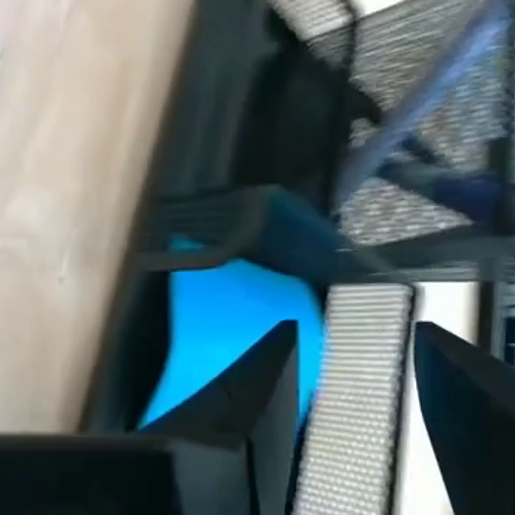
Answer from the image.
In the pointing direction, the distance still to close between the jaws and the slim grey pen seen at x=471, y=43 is 2.8 in.
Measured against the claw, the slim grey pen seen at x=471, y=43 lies right.
